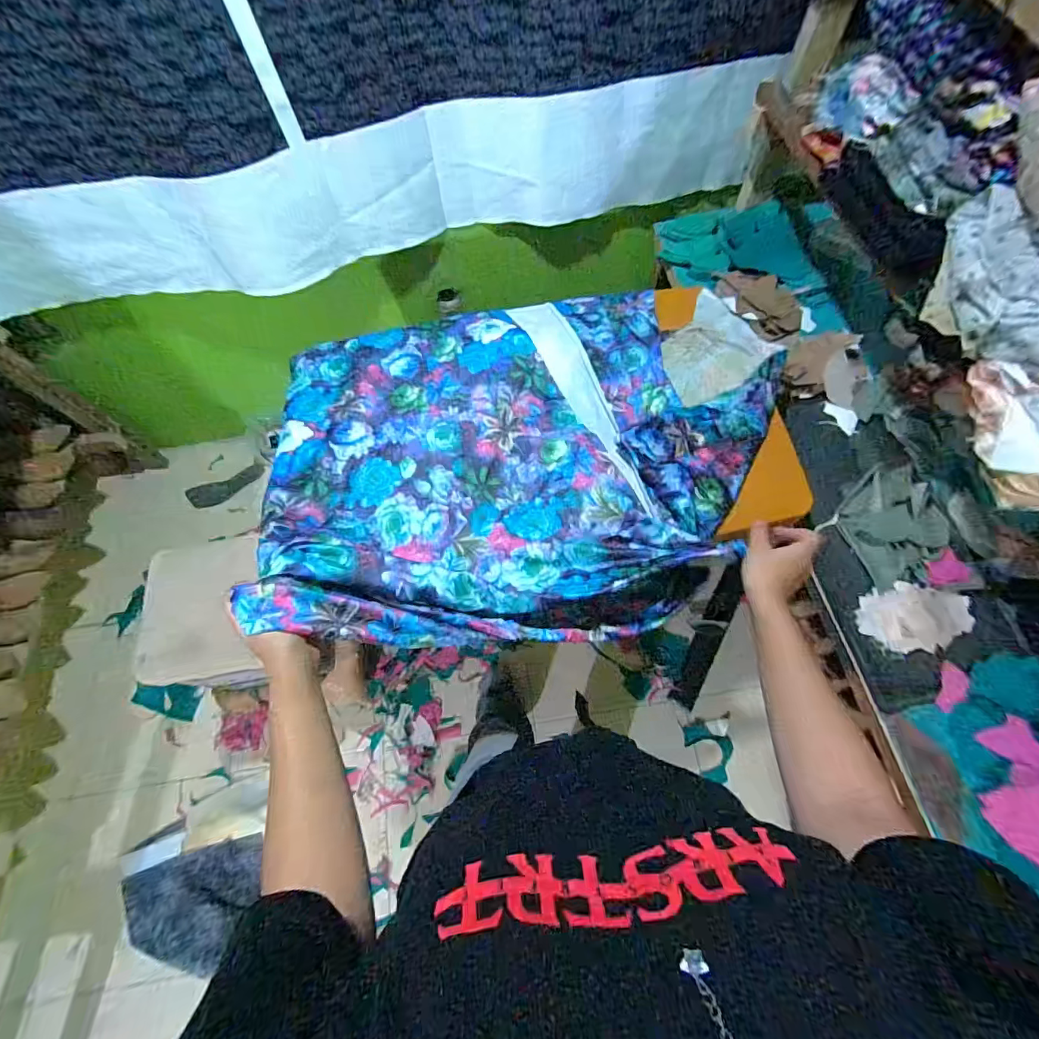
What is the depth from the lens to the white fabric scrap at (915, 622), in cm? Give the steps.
Edge pixels: (857, 608), (970, 632)
Actual span parallel to the image plane ~ 17.2 cm
Span in pixels = sqrt((970 - 857)**2 + (632 - 608)**2) = 116 px
Focal length ~ 460 px
Distance from the camera = focal length * actual span / span in pixels = 460 * 17.2 / 116 = 68.2 cm
